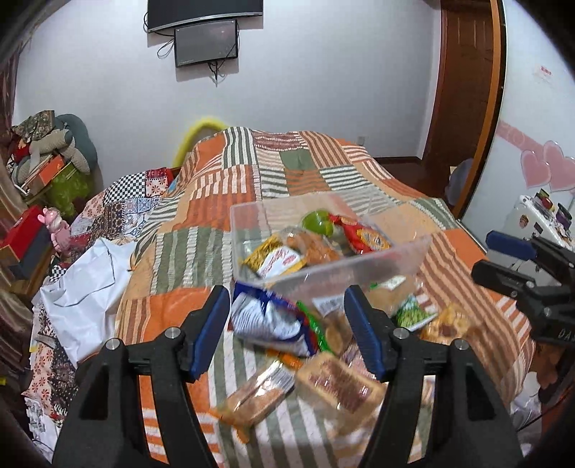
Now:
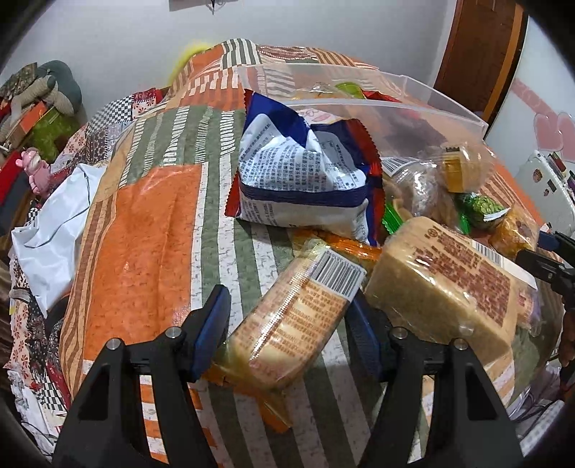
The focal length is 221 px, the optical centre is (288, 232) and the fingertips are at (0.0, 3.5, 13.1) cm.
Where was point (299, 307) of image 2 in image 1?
[259, 391]
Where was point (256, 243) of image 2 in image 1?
[245, 350]
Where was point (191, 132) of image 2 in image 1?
[201, 260]
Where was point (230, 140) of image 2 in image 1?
[229, 269]
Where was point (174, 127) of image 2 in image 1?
[187, 250]
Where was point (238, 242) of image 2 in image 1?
[235, 349]
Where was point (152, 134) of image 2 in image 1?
[171, 252]
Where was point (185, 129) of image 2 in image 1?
[196, 256]
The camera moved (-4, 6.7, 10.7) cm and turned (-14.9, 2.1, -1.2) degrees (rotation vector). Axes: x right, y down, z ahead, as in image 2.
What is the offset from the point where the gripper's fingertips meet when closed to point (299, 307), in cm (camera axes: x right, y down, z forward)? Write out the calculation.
In image 1: (259, 391)
Lens distortion: too large to triangulate
Depth ≈ 8.8 cm
Right of the camera = (x - centre x) · depth / focal length = (299 - 288) · 8.8 / 221 = 0.4 cm
Down from the camera = (y - centre y) · depth / focal length = (307 - 232) · 8.8 / 221 = 3.0 cm
From the fingertips = (right, down, depth) - fingertips = (0.4, 3.0, 8.8) - (0.0, 3.5, 13.1) = (0.4, -0.5, -4.3) cm
If I closed now, would that point be between the fingertips? maybe
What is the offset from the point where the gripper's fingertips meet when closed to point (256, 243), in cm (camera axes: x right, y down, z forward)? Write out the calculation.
In image 1: (245, 350)
Lens distortion: too large to triangulate
Depth ≈ 14.3 cm
Right of the camera = (x - centre x) · depth / focal length = (256 - 288) · 14.3 / 221 = -2.1 cm
Down from the camera = (y - centre y) · depth / focal length = (243 - 232) · 14.3 / 221 = 0.7 cm
From the fingertips = (right, down, depth) - fingertips = (-2.1, 0.7, 14.3) - (0.0, 3.5, 13.1) = (-2.1, -2.8, 1.2) cm
If I closed now, would that point be between the fingertips? no
